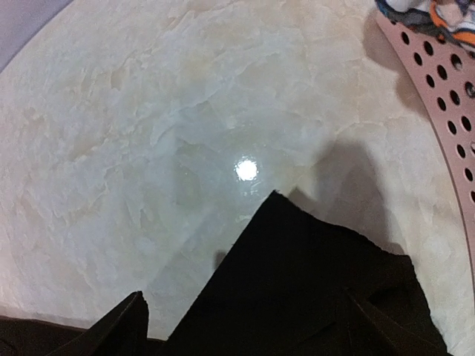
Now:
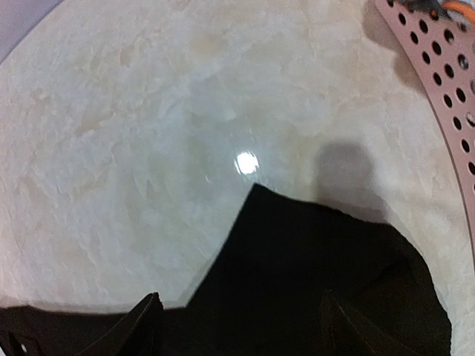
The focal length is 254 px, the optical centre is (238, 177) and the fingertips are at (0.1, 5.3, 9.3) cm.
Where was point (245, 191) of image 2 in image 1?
[239, 223]
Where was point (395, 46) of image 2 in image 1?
[397, 66]
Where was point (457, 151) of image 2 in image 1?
[460, 179]
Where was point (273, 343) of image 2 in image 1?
out of view
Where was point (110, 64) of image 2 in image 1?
[100, 87]
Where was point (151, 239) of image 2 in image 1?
[146, 267]
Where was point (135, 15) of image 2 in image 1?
[125, 34]
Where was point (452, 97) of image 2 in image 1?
[457, 124]
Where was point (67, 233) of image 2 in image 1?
[64, 257]
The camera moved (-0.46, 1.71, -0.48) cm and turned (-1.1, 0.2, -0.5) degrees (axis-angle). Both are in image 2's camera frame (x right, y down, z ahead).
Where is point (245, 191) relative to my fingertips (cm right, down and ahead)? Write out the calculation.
In image 1: (239, 223)
Lens distortion: small
With the camera's turn undone = (239, 223) rotated by (1.1, -0.2, 0.5) degrees = (238, 218)
Parallax in y = 218 - 191 = 27 px
Pixels from centre = 218 - 177 = 41 px
Depth = (focal length * move down - pixels from centre * move ahead) / parallax = (254 * 1.71 - 41 * (-0.48)) / 27 = (434.34 - (-19.68)) / 27 = 454.02 / 27 = 16.8 cm
Right of the camera = (x - centre x) * depth / focal length = (245 - 238) * 16.8 / 254 = 0.5 cm
Down from the camera = (y - centre y) * depth / focal length = (191 - 177) * 16.8 / 254 = 0.9 cm
From the fingertips = (right, down, depth) - fingertips = (0.5, 0.9, 16.8) - (0.1, 5.3, 9.3) = (0.4, -4.4, 7.5) cm
Between the fingers? no
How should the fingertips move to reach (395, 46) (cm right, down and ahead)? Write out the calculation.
In image 1: (397, 66)
Lens distortion: too large to triangulate
Depth: about 13.9 cm
Right of the camera: about 11.1 cm
Down from the camera: about -9.3 cm
From the fingertips = (right, down, depth) - fingertips = (11.1, -9.3, 13.9) - (0.1, 5.3, 9.3) = (11.0, -14.6, 4.6) cm
Between the fingers? no
